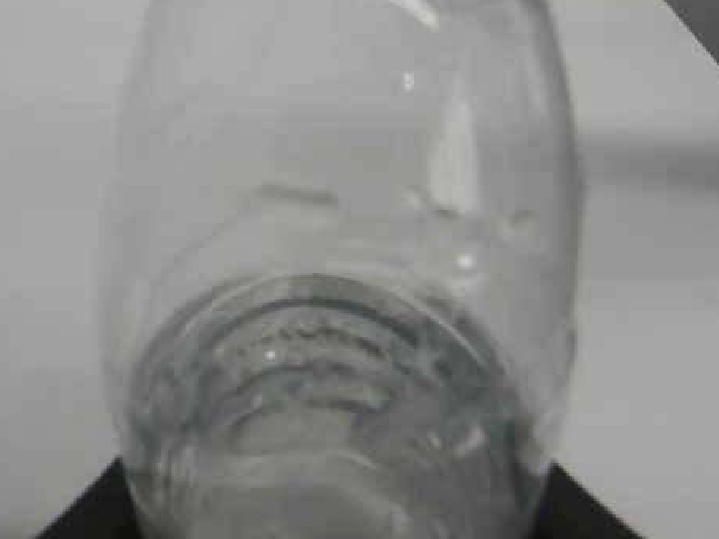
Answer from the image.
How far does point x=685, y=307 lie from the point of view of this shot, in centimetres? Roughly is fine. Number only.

28

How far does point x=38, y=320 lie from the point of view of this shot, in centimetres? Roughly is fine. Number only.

23

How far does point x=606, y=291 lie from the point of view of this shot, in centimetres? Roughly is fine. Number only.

28

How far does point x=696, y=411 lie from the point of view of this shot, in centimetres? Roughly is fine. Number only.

24

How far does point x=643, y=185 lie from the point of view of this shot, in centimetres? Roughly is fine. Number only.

34

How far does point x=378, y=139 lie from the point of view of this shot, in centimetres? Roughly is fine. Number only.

34

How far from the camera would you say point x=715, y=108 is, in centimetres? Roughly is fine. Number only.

43

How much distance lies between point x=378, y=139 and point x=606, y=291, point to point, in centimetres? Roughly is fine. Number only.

12

